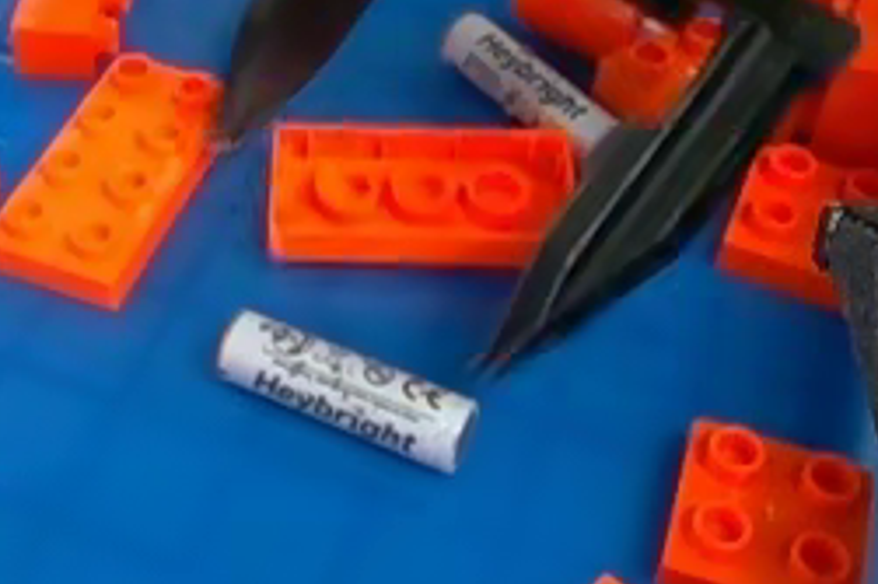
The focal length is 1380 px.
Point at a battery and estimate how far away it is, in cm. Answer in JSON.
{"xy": [313, 375], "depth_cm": 23.7}
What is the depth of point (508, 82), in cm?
28.8
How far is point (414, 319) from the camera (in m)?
0.257
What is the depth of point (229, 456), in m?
0.239
